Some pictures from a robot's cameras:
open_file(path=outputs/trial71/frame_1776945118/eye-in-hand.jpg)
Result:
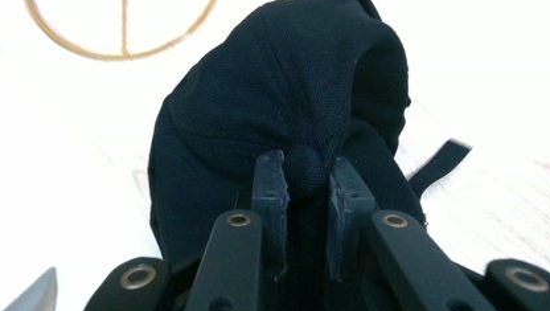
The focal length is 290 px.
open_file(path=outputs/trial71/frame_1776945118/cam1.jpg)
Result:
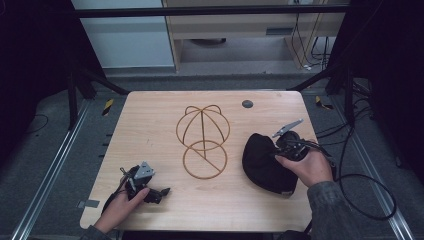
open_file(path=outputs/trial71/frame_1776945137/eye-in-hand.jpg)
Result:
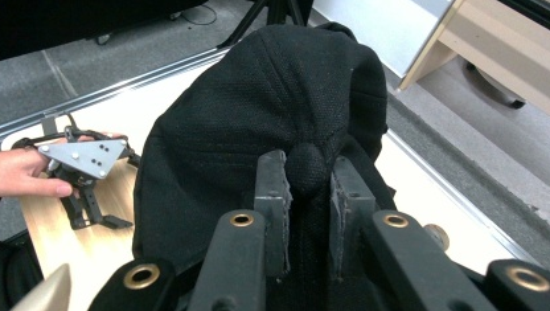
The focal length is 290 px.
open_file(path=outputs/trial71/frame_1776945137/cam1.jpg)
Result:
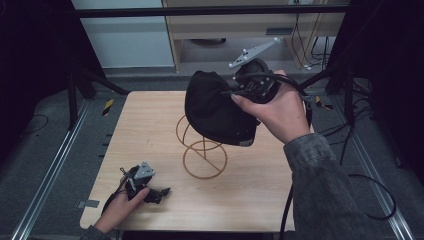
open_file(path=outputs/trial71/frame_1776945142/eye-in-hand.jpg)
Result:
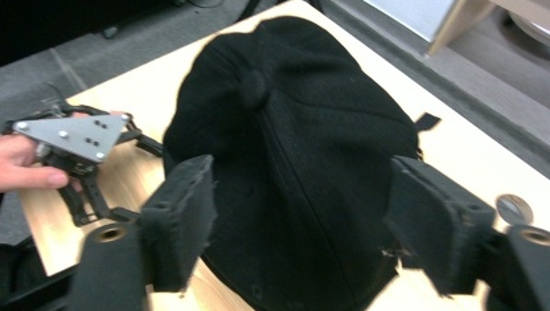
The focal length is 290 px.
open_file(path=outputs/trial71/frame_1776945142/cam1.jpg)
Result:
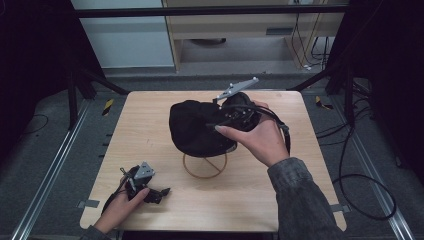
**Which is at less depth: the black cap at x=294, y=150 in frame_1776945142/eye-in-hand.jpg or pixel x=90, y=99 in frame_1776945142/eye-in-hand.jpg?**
The black cap at x=294, y=150 in frame_1776945142/eye-in-hand.jpg

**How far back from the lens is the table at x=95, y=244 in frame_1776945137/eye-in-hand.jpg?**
Approximately 40.6 centimeters

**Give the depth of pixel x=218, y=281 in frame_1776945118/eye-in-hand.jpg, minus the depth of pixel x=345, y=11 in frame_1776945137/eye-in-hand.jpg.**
-148.5 centimeters

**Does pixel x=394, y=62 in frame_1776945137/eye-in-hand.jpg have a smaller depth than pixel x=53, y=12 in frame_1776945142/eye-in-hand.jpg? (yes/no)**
No

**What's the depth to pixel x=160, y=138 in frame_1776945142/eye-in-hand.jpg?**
Approximately 42.4 centimeters

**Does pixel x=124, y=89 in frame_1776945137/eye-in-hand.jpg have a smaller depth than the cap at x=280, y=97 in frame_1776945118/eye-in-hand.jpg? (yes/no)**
No

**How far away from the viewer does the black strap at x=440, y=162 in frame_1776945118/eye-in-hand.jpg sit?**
Approximately 21.4 centimeters

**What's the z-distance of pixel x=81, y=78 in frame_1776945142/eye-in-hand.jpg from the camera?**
Approximately 126.6 centimeters

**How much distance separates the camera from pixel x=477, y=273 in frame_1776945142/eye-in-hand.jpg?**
Approximately 6.9 centimeters

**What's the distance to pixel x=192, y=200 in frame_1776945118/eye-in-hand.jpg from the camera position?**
Approximately 13.0 centimeters

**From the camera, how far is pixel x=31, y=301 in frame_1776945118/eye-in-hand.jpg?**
Approximately 18.5 centimeters

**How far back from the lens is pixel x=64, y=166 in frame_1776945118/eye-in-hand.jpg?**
Approximately 20.4 centimeters

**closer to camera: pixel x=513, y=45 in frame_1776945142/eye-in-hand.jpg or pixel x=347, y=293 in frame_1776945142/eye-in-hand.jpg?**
Pixel x=347, y=293 in frame_1776945142/eye-in-hand.jpg

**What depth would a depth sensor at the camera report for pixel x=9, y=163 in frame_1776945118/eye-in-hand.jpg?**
Approximately 20.3 centimeters

